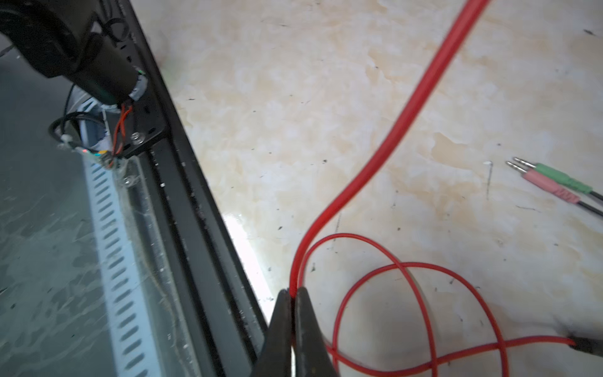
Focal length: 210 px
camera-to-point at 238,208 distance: 21.8 centimeters.
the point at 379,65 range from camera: 24.7 centimeters.
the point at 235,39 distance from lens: 30.7 centimeters.
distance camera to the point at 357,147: 21.7 centimeters.
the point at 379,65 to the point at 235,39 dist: 20.6 centimeters.
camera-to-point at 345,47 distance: 26.5 centimeters.
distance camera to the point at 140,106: 27.8 centimeters.
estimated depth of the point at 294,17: 30.1 centimeters.
